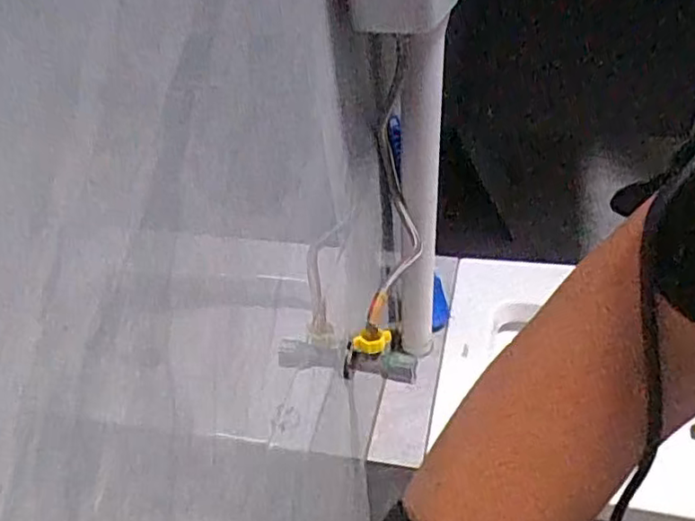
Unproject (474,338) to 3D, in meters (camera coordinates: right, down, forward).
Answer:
(0.215, 0.131, 1.089)

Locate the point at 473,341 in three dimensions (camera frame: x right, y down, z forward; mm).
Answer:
(214, 138, 1094)

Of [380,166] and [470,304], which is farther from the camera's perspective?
[470,304]

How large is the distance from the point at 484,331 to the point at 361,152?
0.438 m

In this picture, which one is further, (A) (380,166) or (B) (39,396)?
(A) (380,166)

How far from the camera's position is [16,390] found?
233 millimetres

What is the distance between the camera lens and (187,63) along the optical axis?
1.256 ft

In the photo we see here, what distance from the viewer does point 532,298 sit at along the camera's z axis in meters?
1.189

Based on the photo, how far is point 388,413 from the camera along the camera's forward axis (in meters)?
0.949

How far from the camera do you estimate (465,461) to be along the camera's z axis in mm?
290

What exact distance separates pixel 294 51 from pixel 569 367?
32.6cm

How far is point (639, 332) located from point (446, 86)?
0.546 metres

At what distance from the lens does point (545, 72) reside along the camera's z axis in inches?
37.75

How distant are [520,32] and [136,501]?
73.3 cm

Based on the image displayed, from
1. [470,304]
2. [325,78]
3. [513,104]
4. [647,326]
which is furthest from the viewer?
[470,304]

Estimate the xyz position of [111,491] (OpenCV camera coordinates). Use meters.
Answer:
(-0.109, 0.106, 0.297)

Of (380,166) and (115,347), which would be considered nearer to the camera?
(115,347)

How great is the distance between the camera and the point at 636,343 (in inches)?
10.32

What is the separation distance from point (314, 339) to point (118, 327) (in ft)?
1.497

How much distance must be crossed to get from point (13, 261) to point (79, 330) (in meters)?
0.044

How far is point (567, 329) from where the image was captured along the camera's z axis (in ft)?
0.923

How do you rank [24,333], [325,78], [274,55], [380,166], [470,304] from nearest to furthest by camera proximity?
[24,333]
[274,55]
[325,78]
[380,166]
[470,304]

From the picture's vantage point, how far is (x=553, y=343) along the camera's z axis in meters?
0.284
